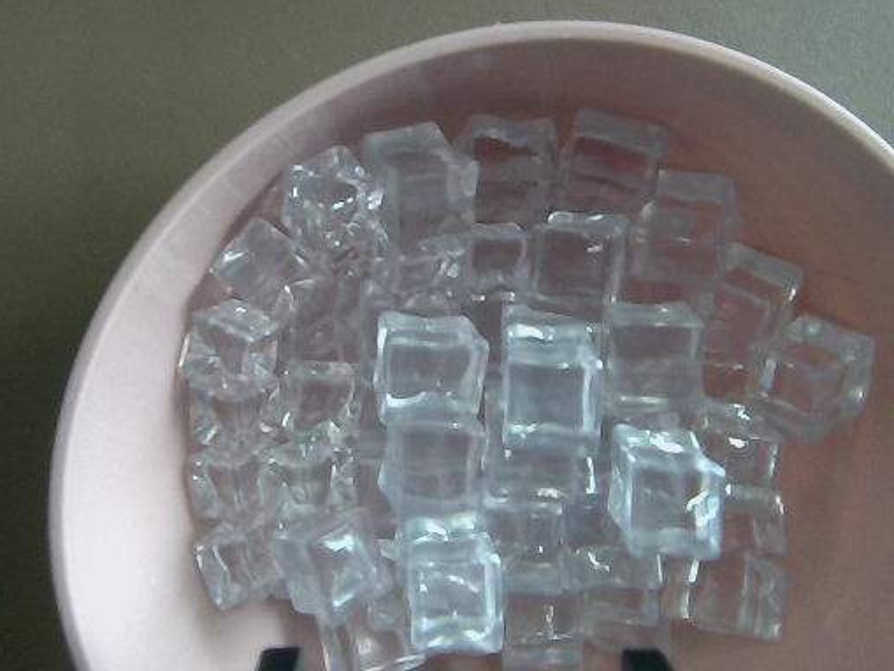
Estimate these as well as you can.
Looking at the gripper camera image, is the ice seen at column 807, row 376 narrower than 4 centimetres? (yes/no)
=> Yes
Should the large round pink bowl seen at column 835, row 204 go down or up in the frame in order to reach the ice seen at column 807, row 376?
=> down
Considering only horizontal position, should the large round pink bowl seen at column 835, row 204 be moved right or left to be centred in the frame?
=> left
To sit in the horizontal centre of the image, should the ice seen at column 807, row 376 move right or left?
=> left
